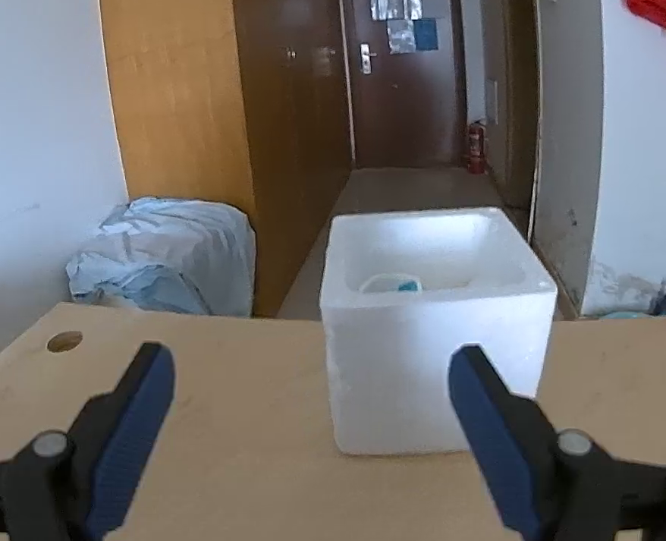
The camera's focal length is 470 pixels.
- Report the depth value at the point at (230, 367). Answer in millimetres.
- It's 521 mm away.
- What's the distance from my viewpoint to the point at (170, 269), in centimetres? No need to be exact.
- About 135 cm.
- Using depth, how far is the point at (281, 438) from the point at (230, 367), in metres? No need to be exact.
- Around 0.13 m, point to point.
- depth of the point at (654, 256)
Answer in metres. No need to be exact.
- Depth: 1.44 m.
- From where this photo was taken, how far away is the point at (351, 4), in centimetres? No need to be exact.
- That's 348 cm.
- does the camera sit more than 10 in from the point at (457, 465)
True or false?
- True
